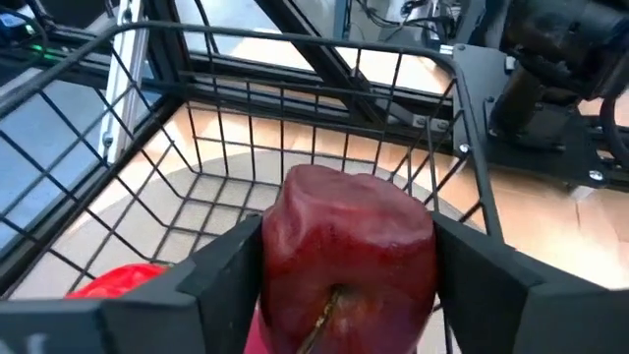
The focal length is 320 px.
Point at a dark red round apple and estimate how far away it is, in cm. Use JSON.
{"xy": [348, 235], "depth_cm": 8.5}
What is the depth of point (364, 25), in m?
1.739
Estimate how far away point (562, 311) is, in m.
0.055
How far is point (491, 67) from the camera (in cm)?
37.2
